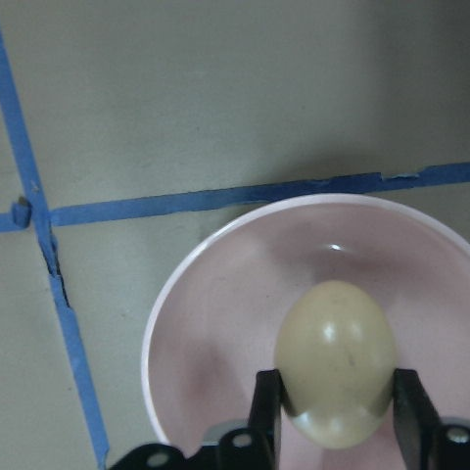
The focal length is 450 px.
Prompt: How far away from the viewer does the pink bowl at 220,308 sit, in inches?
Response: Roughly 8.9 inches.

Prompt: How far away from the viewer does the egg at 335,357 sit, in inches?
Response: Roughly 6.2 inches.

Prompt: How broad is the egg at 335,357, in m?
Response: About 0.045 metres.

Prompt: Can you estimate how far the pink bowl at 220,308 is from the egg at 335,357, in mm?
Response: Around 84 millimetres.

